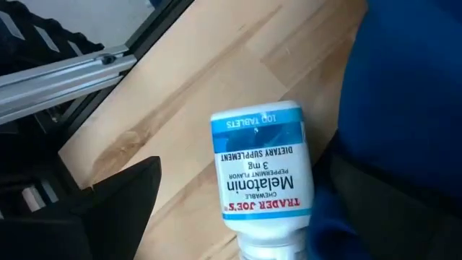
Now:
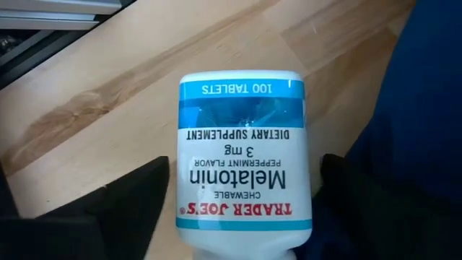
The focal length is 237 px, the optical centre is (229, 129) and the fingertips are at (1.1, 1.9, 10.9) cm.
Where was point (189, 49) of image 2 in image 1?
[194, 85]
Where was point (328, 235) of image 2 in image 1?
[325, 209]
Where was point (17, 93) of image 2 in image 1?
[80, 140]
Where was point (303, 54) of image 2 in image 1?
[281, 74]
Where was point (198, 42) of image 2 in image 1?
[200, 78]
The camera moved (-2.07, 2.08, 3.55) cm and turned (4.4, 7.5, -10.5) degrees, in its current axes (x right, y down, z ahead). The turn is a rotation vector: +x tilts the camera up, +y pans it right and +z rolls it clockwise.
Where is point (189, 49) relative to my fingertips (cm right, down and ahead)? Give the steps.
In image 1: (194, 85)
Lens distortion: small
Corrected for the turn = (194, 85) rotated by (-4.4, -7.5, 10.5) degrees = (169, 94)
Parallax in y = 94 − 49 = 45 px
Pixels from centre = 94 − 129 = -35 px
Depth = (focal length × move down − pixels from centre × move ahead) / parallax = (237 × 2.08 − (-35) × 3.55) / 45 = (492.96 − (-124.25)) / 45 = 617.21 / 45 = 13.7 cm
Right of the camera = (x − centre x) × depth / focal length = (189 − 229) × 13.7 / 237 = -2.3 cm
Down from the camera = (y − centre y) × depth / focal length = (49 − 129) × 13.7 / 237 = -4.6 cm
From the fingertips = (right, down, depth) − fingertips = (-2.3, -4.6, 13.7) − (1.1, 1.9, 10.9) = (-3.4, -6.5, 2.8) cm
Between the fingers? no
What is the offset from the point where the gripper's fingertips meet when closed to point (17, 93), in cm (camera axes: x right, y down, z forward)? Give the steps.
In image 1: (80, 140)
Lens distortion: small
Corrected for the turn = (80, 140) rotated by (-4.4, -7.5, 10.5) degrees = (31, 127)
Parallax in y = 127 − 93 = 34 px
Pixels from centre = 127 − 129 = -2 px
Depth = (focal length × move down − pixels from centre × move ahead) / parallax = (237 × 2.08 − (-2) × 3.55) / 34 = (492.96 − (-7.1)) / 34 = 500.06 / 34 = 14.7 cm
Right of the camera ≈ -13.3 cm
Down from the camera ≈ -2.3 cm
From the fingertips = (right, down, depth) − fingertips = (-13.3, -2.3, 14.7) − (1.1, 1.9, 10.9) = (-14.4, -4.2, 3.8) cm
Between the fingers? no
